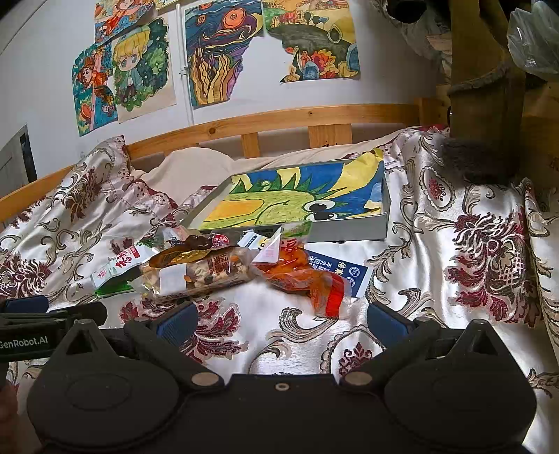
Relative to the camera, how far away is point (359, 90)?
638 millimetres

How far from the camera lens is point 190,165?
0.646m

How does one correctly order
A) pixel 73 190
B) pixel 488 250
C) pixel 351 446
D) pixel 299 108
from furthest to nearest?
pixel 299 108 → pixel 73 190 → pixel 488 250 → pixel 351 446

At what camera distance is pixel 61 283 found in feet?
1.002

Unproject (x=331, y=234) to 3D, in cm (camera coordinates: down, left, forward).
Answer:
(-0.9, -6.3, 33.1)

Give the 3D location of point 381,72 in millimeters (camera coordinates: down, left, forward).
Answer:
(-486, -284, 599)

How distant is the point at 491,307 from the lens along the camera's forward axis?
0.598ft

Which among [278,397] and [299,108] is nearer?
[278,397]

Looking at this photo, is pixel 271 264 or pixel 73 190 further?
pixel 73 190

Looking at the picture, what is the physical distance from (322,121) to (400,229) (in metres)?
0.432

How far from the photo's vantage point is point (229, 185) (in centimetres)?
59.8

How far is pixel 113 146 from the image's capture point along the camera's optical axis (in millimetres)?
639

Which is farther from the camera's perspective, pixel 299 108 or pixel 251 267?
pixel 299 108

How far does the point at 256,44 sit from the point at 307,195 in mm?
518

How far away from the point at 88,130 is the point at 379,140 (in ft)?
3.424

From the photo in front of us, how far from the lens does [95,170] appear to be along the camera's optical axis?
530 millimetres

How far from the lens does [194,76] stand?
0.660m

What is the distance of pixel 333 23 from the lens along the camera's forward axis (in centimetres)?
54.5

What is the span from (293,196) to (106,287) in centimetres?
36.6

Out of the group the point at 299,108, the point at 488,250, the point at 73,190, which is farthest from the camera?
the point at 299,108

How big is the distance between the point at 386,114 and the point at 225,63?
488 millimetres

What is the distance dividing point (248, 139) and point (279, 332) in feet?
1.929

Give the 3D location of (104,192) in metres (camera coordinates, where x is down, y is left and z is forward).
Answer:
(-0.128, 0.465, 0.561)
